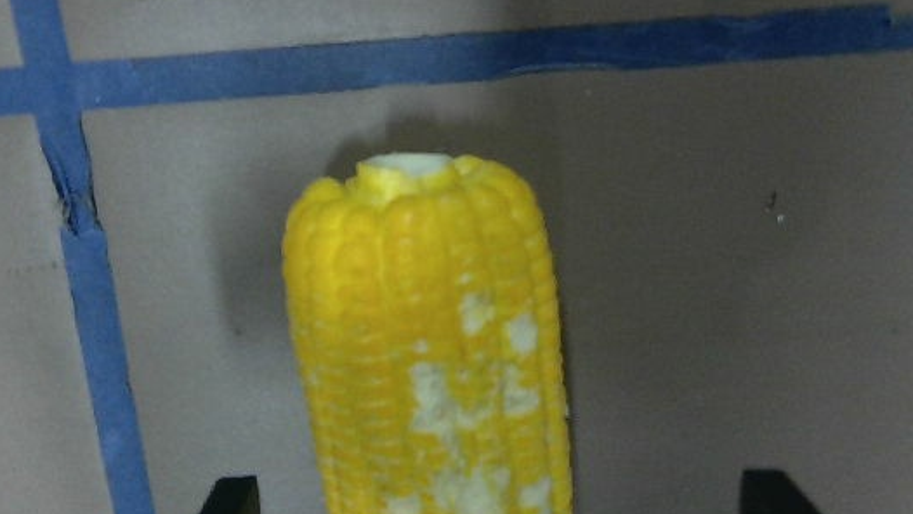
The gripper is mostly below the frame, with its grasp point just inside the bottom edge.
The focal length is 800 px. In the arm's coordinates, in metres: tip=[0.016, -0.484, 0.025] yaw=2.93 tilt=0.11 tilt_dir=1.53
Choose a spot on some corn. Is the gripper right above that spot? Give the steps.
Corn: pixel (420, 276)
Spot straight below the gripper: (494, 495)
Offset right in the picture: about -0.013 m
Offset up in the picture: about 0.050 m
Picture right, in the arm's axes = (cos(yaw), sin(yaw)) = (cos(2.93), sin(2.93)) = (-0.978, 0.210)
Picture up, in the arm's axes = (-sin(yaw), cos(yaw)) = (-0.210, -0.978)
Move = offset right * picture right + offset up * picture up = -0.013 * (-0.978, 0.210) + 0.050 * (-0.210, -0.978) = (0.002, -0.052) m
Goal = tip + move = (0.016, -0.484) + (0.002, -0.052) = (0.018, -0.536) m
Length of the move = sqrt(0.002^2 + (-0.052)^2) = 0.052 m
Lined up (within 0.02 m)? 0.052 >= 0.02, so no
